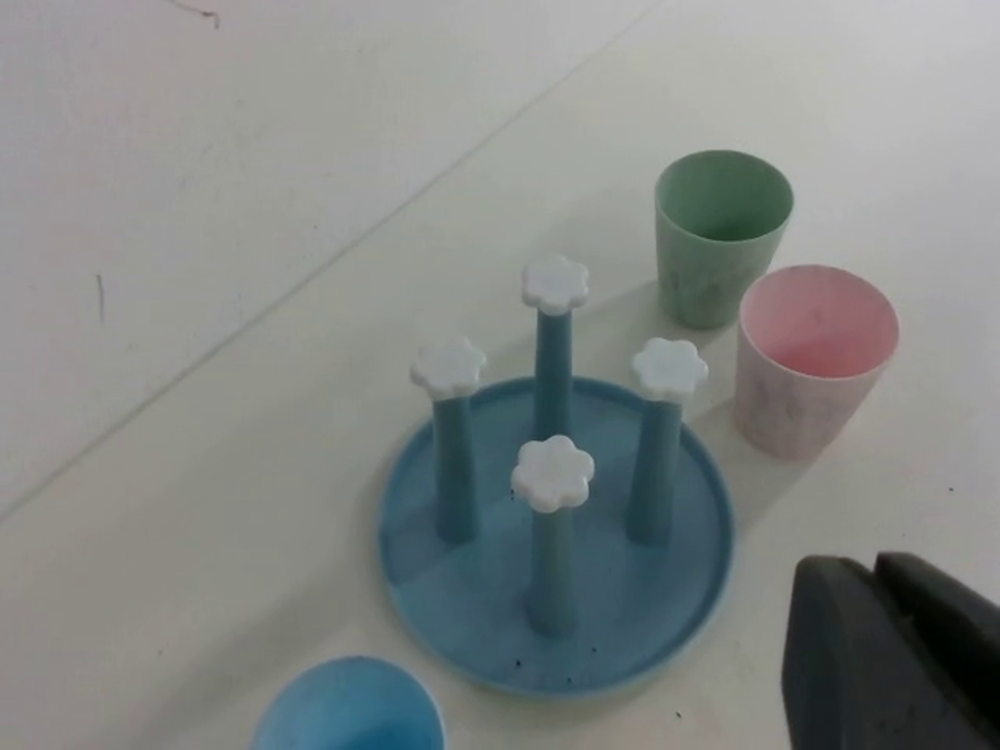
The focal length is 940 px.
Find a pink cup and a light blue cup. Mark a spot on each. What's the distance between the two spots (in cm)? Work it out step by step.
Pink cup: pixel (817, 328), depth ≈ 53.1 cm
Light blue cup: pixel (355, 702), depth ≈ 41.2 cm
Gap in the image plane ≈ 29.5 cm
Depth gap = 53.1 - 41.2 = 11.9 cm
Total distance = √(gap in the image plane² + depth gap²) = √(29.5² + 11.9²) = 31.8 cm
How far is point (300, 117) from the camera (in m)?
0.587
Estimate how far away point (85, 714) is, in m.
0.489
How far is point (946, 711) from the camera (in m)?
0.077
